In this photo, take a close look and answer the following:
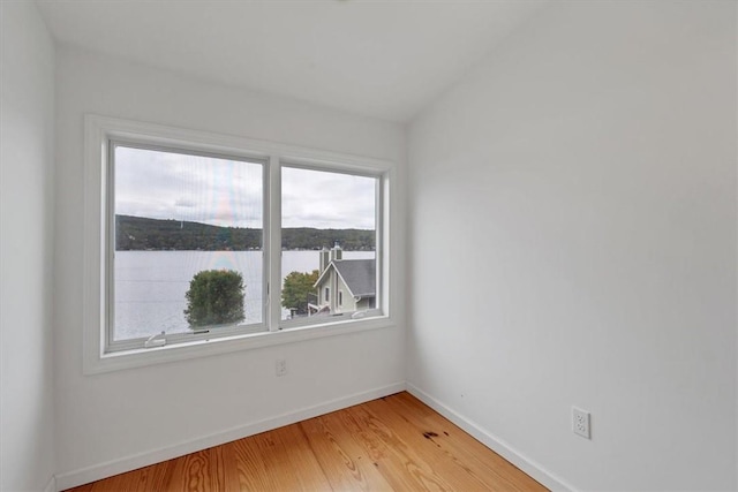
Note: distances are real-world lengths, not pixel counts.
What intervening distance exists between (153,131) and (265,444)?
6.57 feet

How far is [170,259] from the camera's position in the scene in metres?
2.00

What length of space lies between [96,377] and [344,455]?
1.44 metres

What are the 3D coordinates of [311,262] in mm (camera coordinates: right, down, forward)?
(-440, 124, 2484)

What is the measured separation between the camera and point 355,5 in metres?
1.69

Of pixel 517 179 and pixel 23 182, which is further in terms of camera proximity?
pixel 517 179

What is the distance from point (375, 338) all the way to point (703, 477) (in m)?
1.88

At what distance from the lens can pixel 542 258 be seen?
1.76 m

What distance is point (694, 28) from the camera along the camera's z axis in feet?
4.06

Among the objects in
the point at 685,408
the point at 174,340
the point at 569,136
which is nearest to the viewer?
the point at 685,408

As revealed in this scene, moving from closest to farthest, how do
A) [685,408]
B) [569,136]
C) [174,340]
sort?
1. [685,408]
2. [569,136]
3. [174,340]

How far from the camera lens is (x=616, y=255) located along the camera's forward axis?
146 cm

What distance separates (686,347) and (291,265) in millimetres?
2147

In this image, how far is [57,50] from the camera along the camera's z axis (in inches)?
64.8

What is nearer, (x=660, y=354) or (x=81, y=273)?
(x=660, y=354)

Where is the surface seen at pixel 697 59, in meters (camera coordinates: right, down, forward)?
(1.25, -0.71, 1.23)

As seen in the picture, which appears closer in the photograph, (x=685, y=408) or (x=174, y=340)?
(x=685, y=408)

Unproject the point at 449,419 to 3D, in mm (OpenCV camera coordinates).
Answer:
(579, 1258, 2332)

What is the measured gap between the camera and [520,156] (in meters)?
1.87

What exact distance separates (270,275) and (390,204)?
3.71 ft

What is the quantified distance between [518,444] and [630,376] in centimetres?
78

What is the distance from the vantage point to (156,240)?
197cm

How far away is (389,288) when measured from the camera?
2719 millimetres
